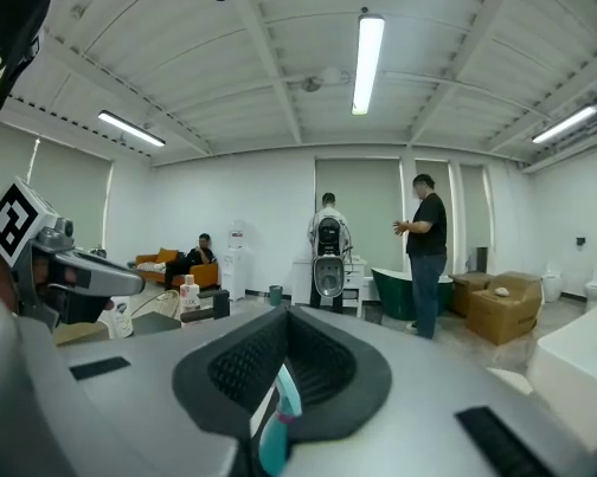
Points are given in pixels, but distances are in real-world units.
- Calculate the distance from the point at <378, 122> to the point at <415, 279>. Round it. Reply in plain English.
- The distance of the point at <378, 122> from the point at <415, 279> is about 2.3 metres.
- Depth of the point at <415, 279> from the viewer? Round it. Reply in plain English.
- The point at <415, 279> appears at a camera distance of 1.7 metres.
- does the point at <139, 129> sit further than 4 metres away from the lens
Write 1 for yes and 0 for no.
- 0
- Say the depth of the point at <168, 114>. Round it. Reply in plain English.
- From where the picture was taken, the point at <168, 114> is about 2.0 metres away.
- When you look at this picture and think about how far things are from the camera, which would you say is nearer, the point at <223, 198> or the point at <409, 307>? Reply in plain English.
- Measured from the camera, the closer of the point at <223, 198> and the point at <409, 307> is the point at <409, 307>.
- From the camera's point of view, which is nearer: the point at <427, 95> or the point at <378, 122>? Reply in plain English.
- The point at <427, 95> and the point at <378, 122> differ in depth, and the closer of them is the point at <427, 95>.
